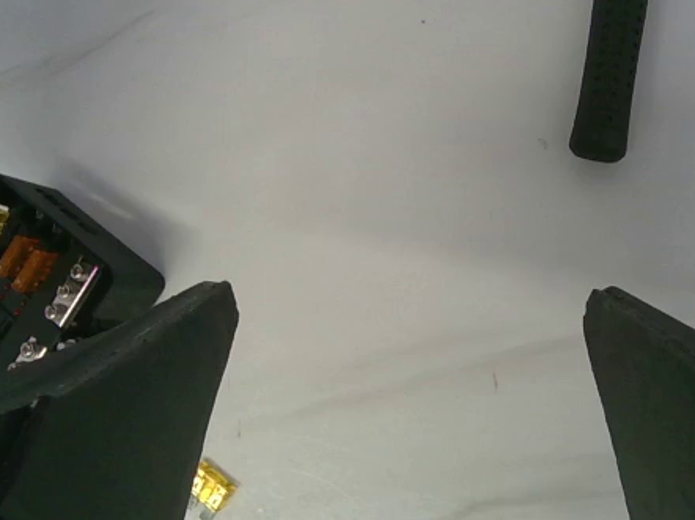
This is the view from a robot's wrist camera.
- Tell me whether the yellow fuse at [216, 487] is left or right of the end effector.
- Left.
